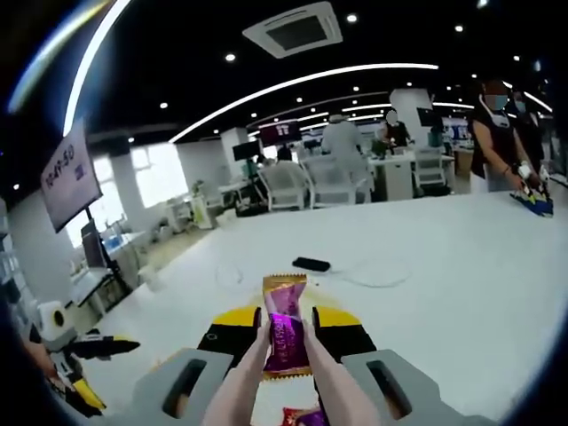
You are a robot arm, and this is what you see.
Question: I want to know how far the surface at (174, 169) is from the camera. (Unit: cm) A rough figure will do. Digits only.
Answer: 448

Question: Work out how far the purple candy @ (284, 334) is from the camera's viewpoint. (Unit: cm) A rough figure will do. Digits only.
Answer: 9

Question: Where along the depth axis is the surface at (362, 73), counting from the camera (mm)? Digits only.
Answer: 3276

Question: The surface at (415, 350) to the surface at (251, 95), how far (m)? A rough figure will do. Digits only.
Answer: 4.13

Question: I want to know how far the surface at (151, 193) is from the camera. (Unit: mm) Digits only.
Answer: 3873

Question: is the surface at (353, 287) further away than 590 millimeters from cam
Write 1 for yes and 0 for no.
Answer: 0

